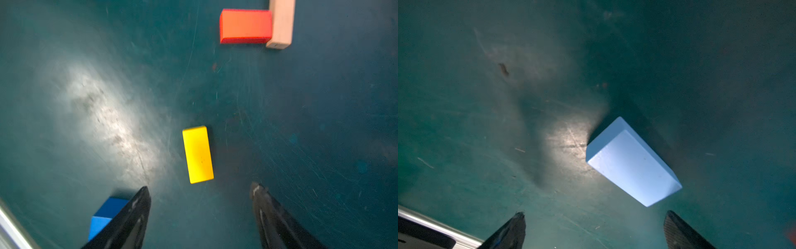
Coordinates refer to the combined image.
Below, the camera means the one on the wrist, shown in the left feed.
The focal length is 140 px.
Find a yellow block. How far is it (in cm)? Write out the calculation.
Pixel: (198, 154)
Opposite edges: (186, 156), (210, 152)
Span in the image = √((210 - 186)² + (156 - 152)²) = 24 px
Actual span ≈ 3.0 cm
Distance from the camera = focal length · actual span / span in the image = 140 · 3.0 / 24 = 17.5 cm
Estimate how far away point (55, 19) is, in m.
0.16
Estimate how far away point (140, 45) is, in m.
0.17
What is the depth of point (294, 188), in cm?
19.6
